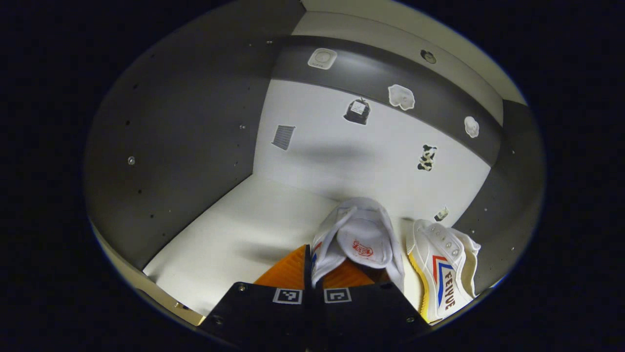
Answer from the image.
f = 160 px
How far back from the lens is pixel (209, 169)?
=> It's about 0.156 meters away.
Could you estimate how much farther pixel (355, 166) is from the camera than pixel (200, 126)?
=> Just about 0.129 meters.
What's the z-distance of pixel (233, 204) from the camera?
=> It's about 0.206 meters away.
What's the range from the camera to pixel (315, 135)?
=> That's 0.235 meters.
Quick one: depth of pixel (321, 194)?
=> Somewhere near 0.286 meters.
